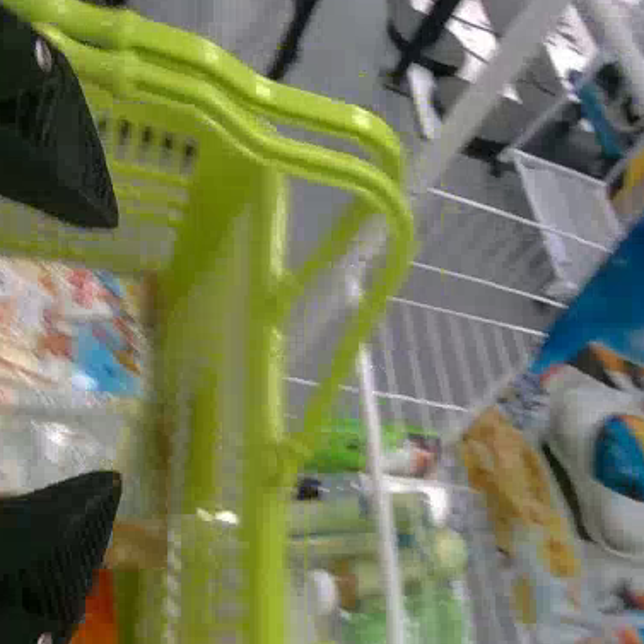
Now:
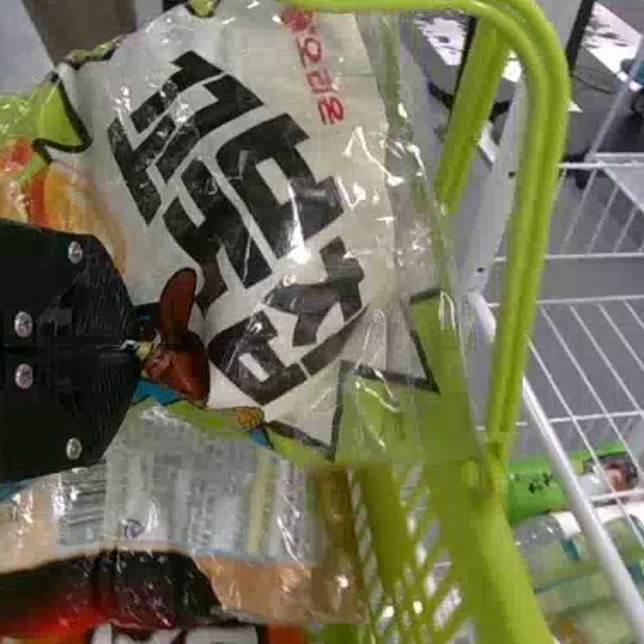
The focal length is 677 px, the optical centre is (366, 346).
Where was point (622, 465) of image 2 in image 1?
[431, 447]
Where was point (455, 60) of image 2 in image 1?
[421, 6]
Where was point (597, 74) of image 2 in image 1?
[545, 72]
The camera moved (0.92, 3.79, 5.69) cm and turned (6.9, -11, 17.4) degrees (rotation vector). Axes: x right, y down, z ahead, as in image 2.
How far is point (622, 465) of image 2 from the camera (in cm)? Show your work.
Same point in image 1: (431, 447)
Lens distortion: small
With the camera's turn undone = (431, 447) rotated by (-6.9, 11, -17.4) degrees = (610, 491)
Disparity in y = 491 - 465 = 26 px
Pixels from centre = 491 - 346 = 145 px
Depth = (focal length * move down - pixels from centre * move ahead) / disparity = (677 * 3.79 - 145 * 5.69) / 26 = (2565.83 - 825.05) / 26 = 1740.78 / 26 = 67.0 cm
